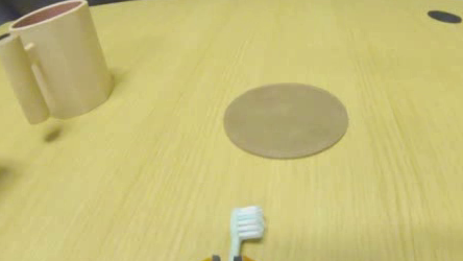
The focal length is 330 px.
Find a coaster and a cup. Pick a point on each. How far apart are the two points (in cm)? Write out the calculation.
Coaster: at (285, 120), depth ≈ 24.6 cm
Cup: at (62, 60), depth ≈ 24.9 cm
Gap across the image ≈ 18.9 cm
Depth gap = 24.9 - 24.6 = 0.3 cm
Straight-line distance = √(gap across the image² + depth gap²) = √(18.9² + 0.3²) = 18.9 cm
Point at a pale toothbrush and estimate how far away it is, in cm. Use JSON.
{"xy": [243, 227], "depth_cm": 16.5}
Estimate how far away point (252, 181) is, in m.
0.20
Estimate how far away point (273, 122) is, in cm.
24.6
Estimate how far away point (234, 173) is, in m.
0.21
